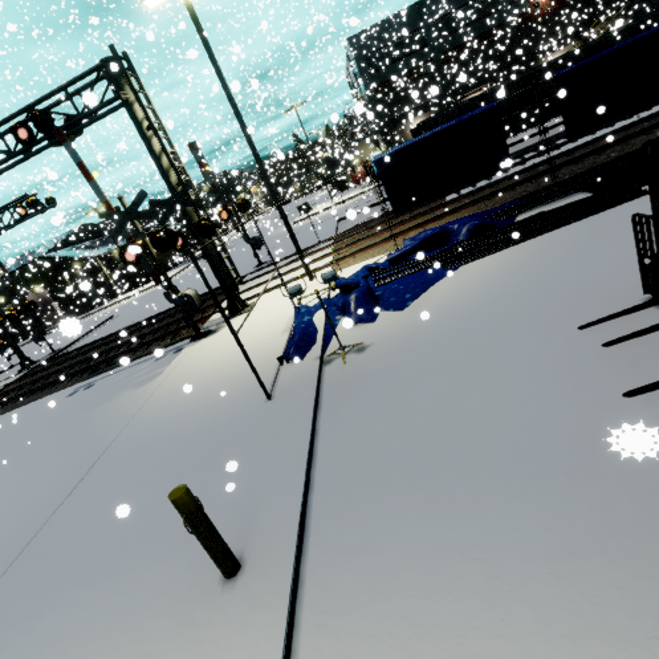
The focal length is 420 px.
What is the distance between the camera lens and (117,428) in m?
9.86

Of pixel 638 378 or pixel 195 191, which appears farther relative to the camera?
pixel 195 191

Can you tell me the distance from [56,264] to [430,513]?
58.8 m

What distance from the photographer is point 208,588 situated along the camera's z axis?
14.4ft

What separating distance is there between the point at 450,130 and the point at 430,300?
672cm

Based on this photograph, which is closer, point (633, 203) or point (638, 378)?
point (638, 378)

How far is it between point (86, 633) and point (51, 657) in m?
0.39

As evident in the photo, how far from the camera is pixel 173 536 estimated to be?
542 centimetres

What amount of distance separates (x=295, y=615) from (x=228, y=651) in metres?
0.63

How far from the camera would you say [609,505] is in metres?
3.64

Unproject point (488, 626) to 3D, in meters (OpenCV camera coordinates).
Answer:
(1.19, 2.23, 3.15)

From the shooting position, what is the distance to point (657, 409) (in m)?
4.37

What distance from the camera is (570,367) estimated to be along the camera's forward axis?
5515mm

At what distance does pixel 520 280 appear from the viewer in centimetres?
860

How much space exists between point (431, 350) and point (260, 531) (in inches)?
164

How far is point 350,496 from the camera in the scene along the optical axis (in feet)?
16.4

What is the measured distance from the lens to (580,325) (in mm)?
6301

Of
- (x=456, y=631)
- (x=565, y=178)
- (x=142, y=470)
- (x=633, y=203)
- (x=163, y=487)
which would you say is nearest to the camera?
(x=456, y=631)

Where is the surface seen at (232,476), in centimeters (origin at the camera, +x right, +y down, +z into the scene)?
(-142, 216, 612)

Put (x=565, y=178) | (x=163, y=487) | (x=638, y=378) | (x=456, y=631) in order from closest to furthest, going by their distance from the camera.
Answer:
(x=456, y=631) < (x=638, y=378) < (x=163, y=487) < (x=565, y=178)

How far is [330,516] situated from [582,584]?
2.52 meters

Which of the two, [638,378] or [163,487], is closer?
[638,378]

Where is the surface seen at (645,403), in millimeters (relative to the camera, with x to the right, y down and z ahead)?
(3308, 787, 4495)
